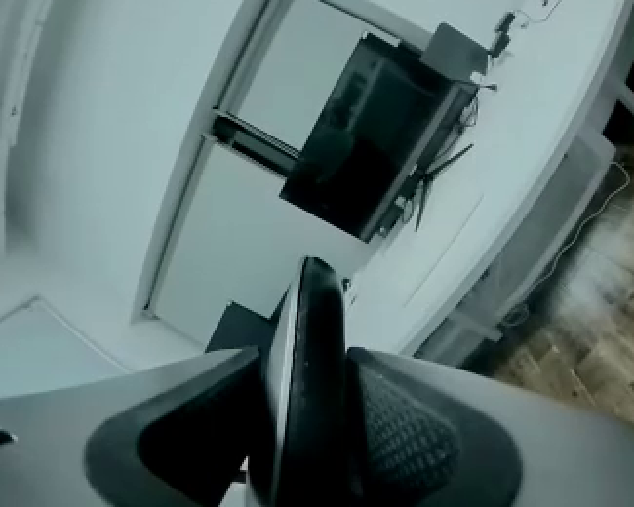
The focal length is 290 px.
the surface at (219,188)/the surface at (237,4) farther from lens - the surface at (219,188)
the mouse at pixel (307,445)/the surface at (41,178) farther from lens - the surface at (41,178)
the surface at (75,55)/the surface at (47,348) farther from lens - the surface at (47,348)
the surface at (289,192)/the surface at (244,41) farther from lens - the surface at (244,41)
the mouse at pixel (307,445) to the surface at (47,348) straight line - 208.4 centimetres
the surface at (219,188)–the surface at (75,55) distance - 113.9 centimetres
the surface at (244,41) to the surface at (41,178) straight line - 157.9 centimetres
